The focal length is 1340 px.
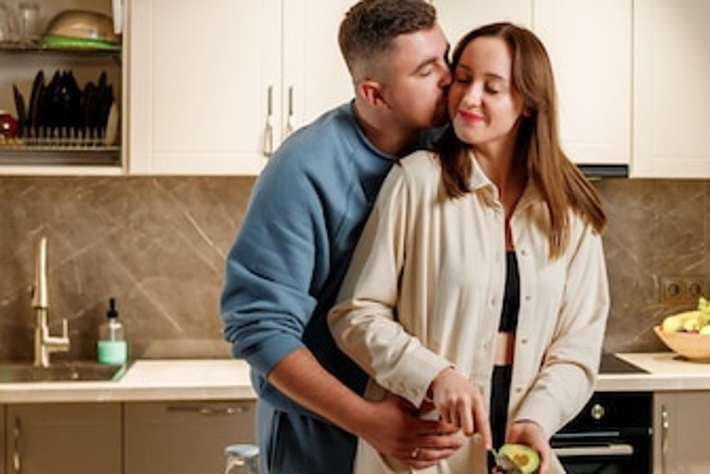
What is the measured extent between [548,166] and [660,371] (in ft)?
5.52

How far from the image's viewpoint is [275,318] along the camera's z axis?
7.60 feet

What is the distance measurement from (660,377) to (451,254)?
1643 mm

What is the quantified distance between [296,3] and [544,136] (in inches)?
66.7

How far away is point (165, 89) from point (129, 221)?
553mm

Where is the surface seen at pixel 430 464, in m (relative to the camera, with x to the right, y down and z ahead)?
(0.13, 0.38, 2.27)

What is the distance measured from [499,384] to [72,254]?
7.12 ft

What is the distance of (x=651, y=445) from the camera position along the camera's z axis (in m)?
3.77

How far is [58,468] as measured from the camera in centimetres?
370

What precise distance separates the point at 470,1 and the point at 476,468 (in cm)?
193

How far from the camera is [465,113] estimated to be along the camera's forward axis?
90.9 inches

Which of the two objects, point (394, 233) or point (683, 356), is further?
point (683, 356)

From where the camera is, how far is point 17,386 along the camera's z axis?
365 centimetres

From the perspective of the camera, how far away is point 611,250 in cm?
437

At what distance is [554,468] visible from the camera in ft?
7.89

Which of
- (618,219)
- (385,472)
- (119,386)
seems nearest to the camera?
(385,472)

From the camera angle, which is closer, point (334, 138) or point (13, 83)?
point (334, 138)

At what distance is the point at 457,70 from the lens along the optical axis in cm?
236

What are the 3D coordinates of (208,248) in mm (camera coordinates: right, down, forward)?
(-456, 36, 4246)

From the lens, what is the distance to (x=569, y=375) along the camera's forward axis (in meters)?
2.34

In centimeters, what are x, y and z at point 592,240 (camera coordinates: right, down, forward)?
(43, 1, 240)

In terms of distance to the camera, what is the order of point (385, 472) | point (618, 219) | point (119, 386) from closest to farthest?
point (385, 472)
point (119, 386)
point (618, 219)

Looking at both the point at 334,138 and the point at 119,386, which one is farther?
the point at 119,386
